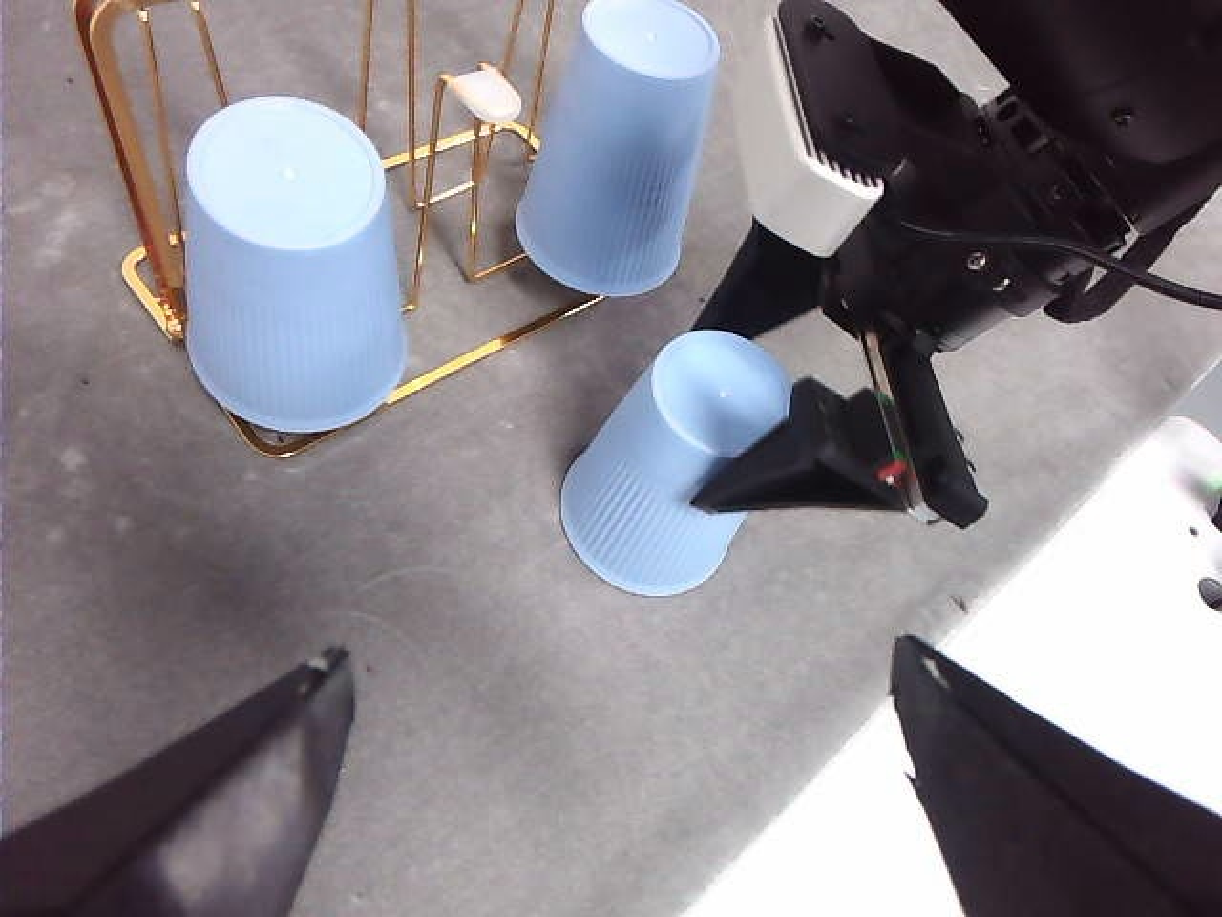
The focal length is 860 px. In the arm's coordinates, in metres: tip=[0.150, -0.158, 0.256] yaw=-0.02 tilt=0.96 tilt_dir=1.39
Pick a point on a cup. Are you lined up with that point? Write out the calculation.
Cup: pixel (669, 470)
Spot straight below the gripper: (487, 892)
Error right in the image: about 0.046 m
Error up in the image: about 0.127 m
Image right, in the arm's axes = (cos(yaw), sin(yaw)) = (cos(-0.02), sin(-0.02)) = (1.000, -0.020)
Image up, in the arm's axes = (-sin(yaw), cos(yaw)) = (0.020, 1.000)
Move = error right * image right + error up * image up = 0.046 * (1.000, -0.020) + 0.127 * (0.020, 1.000) = (0.049, 0.126) m
Goal = tip + move = (0.150, -0.158) + (0.049, 0.126) = (0.199, -0.032) m
Distance to move = sqrt(0.049^2 + 0.126^2) = 0.135 m
Lined up (within 0.02 m)? 0.135 >= 0.02, so no
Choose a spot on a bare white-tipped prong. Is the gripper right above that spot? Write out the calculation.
Bare white-tipped prong: pixel (482, 86)
Spot straight below the gripper: (487, 892)
Error right in the image: about -0.035 m
Error up in the image: about 0.238 m
Image right, in the arm's axes = (cos(yaw), sin(yaw)) = (cos(-0.02), sin(-0.02)) = (1.000, -0.020)
Image up, in the arm's axes = (-sin(yaw), cos(yaw)) = (0.020, 1.000)
Move = error right * image right + error up * image up = -0.035 * (1.000, -0.020) + 0.238 * (0.020, 1.000) = (-0.030, 0.239) m
Goal = tip + move = (0.150, -0.158) + (-0.030, 0.239) = (0.120, 0.081) m
Distance to move = sqrt((-0.030)^2 + 0.239^2) = 0.241 m
Lined up (within 0.02 m)? 0.241 >= 0.02, so no
